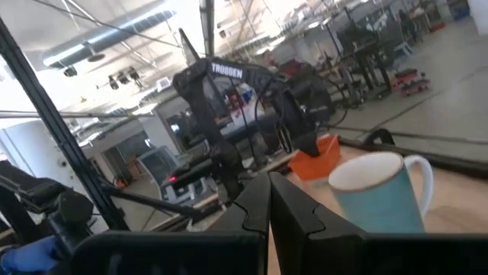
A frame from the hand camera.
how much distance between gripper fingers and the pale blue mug 9 inches.
